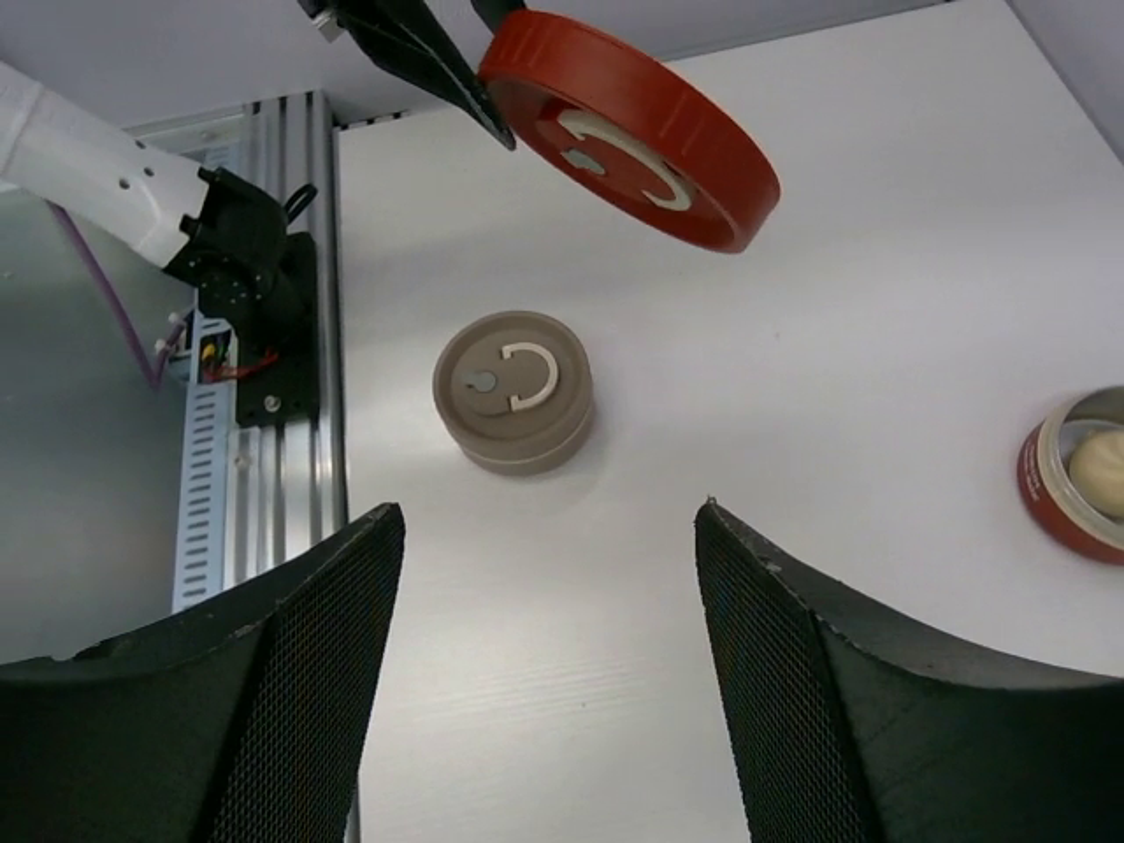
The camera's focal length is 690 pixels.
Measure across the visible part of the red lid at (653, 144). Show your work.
Physical span ≈ 10.4 cm
Opposite edges: (494, 39), (763, 218)
Span in pixels = sqrt((763 - 494)^2 + (218 - 39)^2) = 323 px
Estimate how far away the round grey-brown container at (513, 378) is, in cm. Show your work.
Physical span ≈ 12.3 cm
Opposite edges: (490, 317), (541, 470)
Span in pixels = sqrt((541 - 490)^2 + (470 - 317)^2) = 161 px
Distance from the camera = focal length * physical span / span in pixels = 690 * 12.3 / 161 = 52.7 cm
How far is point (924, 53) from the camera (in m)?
0.68
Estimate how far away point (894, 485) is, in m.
0.50
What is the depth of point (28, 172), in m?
0.42
